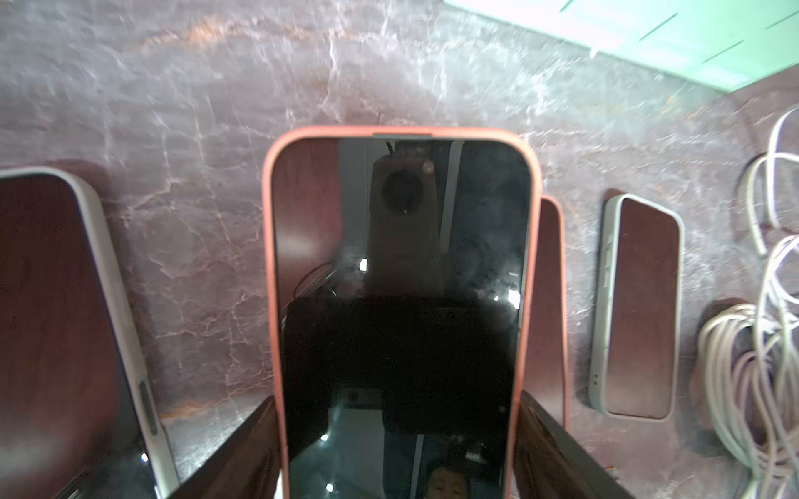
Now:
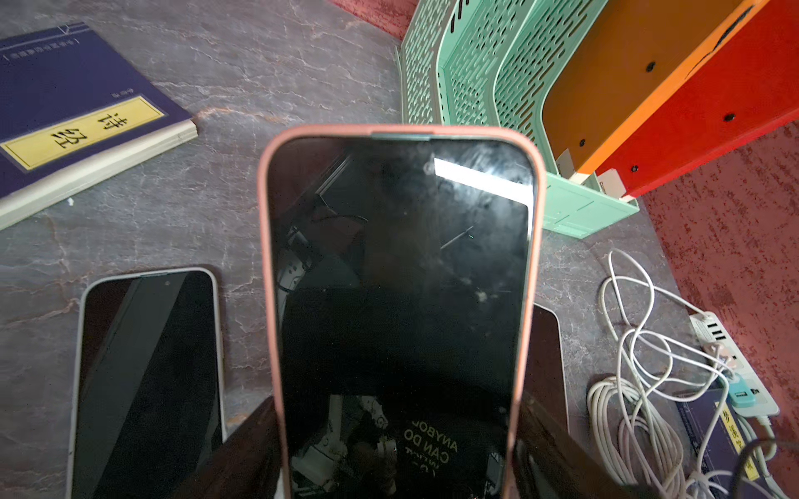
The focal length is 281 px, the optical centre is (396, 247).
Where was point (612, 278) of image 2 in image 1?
[767, 157]
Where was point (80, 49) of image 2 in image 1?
out of view
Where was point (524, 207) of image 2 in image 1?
moved
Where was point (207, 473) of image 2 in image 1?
on the gripper
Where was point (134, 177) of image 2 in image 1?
out of view
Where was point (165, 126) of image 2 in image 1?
out of view
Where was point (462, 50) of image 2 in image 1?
out of view
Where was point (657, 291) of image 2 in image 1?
out of view
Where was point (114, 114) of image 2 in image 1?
out of view
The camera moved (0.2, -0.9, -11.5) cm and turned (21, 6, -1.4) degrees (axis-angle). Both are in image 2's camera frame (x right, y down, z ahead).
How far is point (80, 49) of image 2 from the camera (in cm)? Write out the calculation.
In image 1: out of view, so can't triangulate
Depth: about 23.9 cm
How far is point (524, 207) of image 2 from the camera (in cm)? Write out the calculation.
In image 1: it moved, so can't triangulate
Depth: about 7.6 cm
